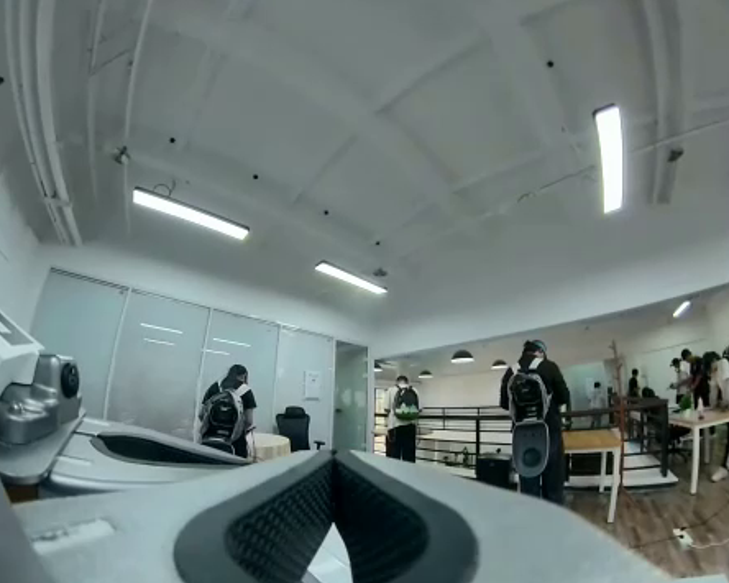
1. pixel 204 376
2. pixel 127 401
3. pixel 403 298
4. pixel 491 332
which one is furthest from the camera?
pixel 403 298

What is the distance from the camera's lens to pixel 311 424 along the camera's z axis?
11.228 feet

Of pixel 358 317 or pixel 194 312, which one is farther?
pixel 358 317

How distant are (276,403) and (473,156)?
397.0 centimetres

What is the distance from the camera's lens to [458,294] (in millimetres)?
4030

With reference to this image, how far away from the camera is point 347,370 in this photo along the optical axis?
4.551 m

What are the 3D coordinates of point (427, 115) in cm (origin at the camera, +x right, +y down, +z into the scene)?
(62.0, -166.6, 214.0)

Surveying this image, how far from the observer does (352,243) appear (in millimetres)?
3782

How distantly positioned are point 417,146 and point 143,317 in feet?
11.875

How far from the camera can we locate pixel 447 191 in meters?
2.983

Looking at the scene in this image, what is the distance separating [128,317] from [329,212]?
286.2 cm

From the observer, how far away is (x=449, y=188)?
115.81 inches

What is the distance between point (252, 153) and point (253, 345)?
96.10 inches

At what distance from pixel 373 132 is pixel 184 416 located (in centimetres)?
376.8

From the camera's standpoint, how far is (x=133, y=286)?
7.335 ft

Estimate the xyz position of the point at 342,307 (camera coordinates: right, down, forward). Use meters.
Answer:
(-0.406, 0.301, 4.558)

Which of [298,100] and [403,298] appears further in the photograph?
[403,298]

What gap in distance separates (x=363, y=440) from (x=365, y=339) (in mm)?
1920

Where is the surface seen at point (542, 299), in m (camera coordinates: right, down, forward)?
(2.481, 0.052, 3.130)

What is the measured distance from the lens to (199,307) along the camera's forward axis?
2.795m

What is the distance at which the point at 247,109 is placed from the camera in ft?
6.391

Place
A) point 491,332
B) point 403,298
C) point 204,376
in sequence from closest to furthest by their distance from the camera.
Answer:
point 204,376 < point 491,332 < point 403,298

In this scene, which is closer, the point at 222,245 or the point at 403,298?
the point at 222,245
